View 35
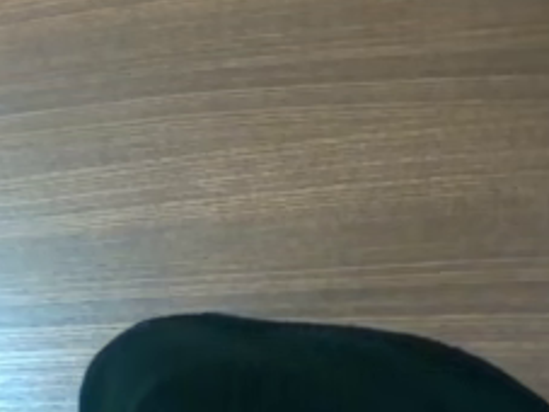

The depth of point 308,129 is forty-three centimetres.
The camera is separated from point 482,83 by forty-two centimetres.
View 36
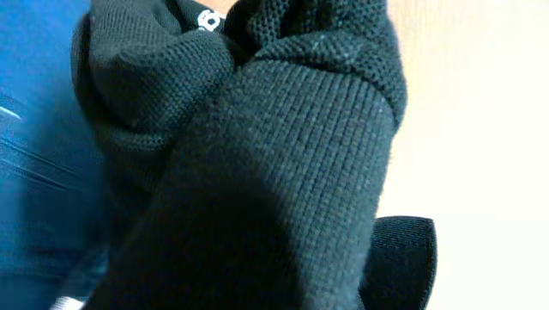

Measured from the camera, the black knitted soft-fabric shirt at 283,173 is seven centimetres away.
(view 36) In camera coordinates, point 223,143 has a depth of seven centimetres.
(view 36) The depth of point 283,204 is seven centimetres.
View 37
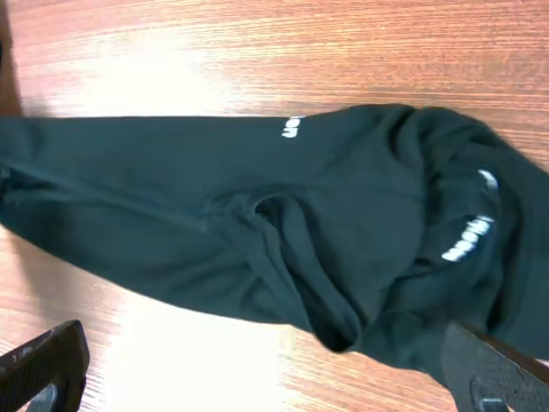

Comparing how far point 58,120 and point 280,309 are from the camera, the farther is point 58,120.
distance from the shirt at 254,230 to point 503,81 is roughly twenty-three centimetres
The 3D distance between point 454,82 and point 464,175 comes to eight centimetres.
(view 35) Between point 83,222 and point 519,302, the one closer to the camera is point 519,302.
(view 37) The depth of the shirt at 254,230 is thirty-two centimetres.
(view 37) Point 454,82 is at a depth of twenty-nine centimetres.
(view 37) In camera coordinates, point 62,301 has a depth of forty centimetres.
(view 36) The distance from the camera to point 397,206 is thirty-nine centimetres.
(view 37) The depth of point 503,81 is twenty-eight centimetres.
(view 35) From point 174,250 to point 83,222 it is six centimetres.
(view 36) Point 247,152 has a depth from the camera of seven centimetres.
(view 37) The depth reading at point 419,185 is twenty-seven centimetres.
